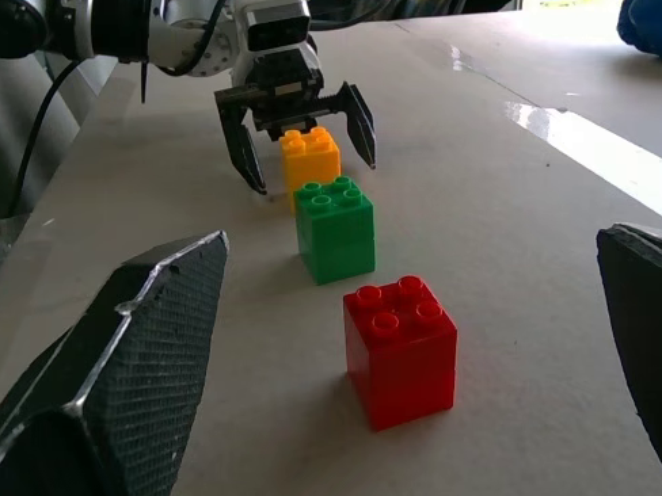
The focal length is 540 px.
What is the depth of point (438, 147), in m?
0.39
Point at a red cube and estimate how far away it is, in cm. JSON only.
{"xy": [400, 346], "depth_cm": 17.0}
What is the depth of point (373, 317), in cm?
17.5
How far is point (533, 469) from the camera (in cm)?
16.7
